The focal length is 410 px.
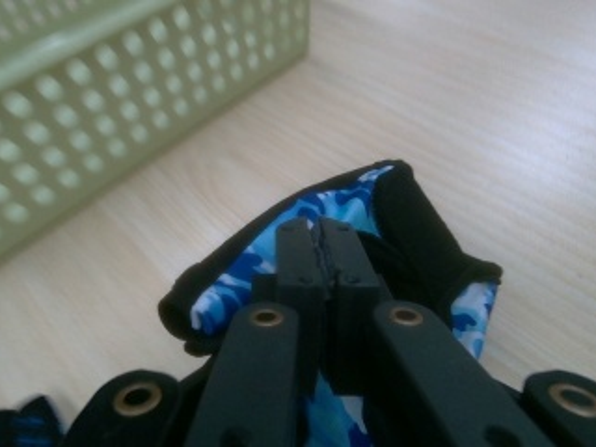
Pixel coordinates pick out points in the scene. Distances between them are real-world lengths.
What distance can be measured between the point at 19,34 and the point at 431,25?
33.1 cm

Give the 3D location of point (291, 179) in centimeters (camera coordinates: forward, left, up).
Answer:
(22.8, 0.4, 2.5)

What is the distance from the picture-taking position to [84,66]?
17.7 centimetres

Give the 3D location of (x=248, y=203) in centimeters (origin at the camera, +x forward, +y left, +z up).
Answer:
(21.9, 2.7, 1.1)

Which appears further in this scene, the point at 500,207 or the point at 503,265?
the point at 500,207

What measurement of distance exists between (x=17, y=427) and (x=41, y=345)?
0.123ft

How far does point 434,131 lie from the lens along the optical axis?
0.249 metres

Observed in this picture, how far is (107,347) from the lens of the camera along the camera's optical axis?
173 millimetres

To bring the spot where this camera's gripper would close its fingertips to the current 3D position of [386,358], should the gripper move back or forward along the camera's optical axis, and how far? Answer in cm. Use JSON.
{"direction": "back", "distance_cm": 4.8}

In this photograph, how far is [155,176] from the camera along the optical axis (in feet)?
0.766

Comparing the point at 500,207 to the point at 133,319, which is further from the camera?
the point at 500,207

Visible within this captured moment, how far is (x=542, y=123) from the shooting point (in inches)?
9.83

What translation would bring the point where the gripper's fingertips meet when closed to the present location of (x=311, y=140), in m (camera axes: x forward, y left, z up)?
(0.135, -0.006, 0.057)

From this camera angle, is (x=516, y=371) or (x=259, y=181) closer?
(x=516, y=371)

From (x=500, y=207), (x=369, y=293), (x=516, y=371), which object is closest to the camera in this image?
(x=369, y=293)

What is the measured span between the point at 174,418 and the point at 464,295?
9.8 centimetres

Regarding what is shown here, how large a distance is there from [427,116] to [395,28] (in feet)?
0.346

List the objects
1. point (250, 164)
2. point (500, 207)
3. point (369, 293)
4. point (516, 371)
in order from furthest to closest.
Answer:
point (250, 164)
point (500, 207)
point (516, 371)
point (369, 293)

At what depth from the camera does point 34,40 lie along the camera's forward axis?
1.066 feet

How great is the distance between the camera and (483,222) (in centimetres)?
20.8

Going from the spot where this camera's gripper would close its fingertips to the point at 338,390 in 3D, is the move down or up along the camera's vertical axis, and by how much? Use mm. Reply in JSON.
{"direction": "down", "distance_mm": 26}

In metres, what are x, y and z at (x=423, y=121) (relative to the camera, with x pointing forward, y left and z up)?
(0.254, -0.077, 0.063)

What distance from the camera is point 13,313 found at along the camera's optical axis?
0.600 feet

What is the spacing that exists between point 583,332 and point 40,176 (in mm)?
254

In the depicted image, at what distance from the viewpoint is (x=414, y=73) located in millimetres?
285

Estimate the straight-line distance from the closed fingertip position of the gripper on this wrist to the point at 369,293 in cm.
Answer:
3.9

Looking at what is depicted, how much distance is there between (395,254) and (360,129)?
0.146 metres
